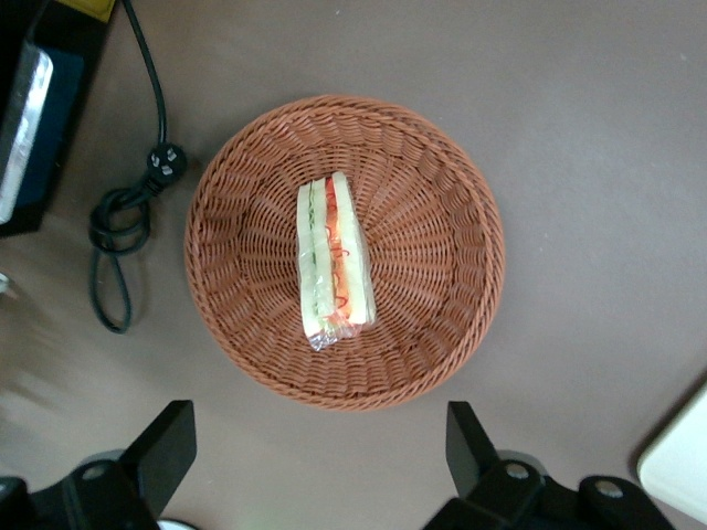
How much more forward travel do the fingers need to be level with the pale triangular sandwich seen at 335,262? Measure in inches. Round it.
8 inches
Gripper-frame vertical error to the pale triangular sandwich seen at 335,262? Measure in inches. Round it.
Up: 1 inch
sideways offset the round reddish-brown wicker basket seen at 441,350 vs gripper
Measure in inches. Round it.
Right: 4 inches
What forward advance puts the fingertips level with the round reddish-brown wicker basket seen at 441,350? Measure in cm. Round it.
24 centimetres
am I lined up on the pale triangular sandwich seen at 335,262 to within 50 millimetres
Yes
